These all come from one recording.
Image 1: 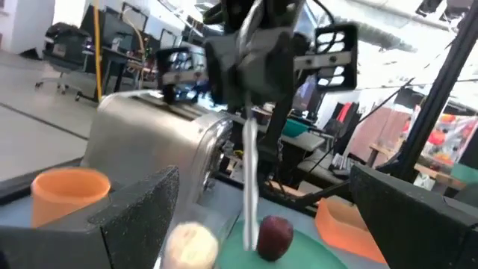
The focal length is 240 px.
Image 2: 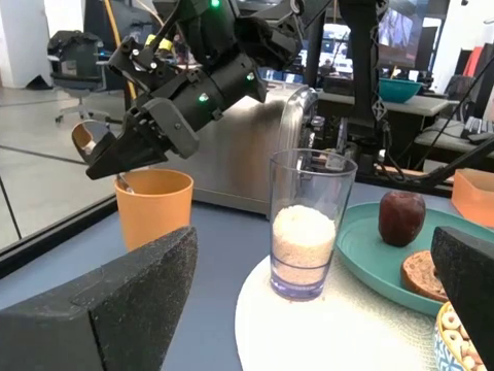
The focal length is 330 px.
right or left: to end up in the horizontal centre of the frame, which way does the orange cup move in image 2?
right
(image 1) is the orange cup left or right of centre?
left
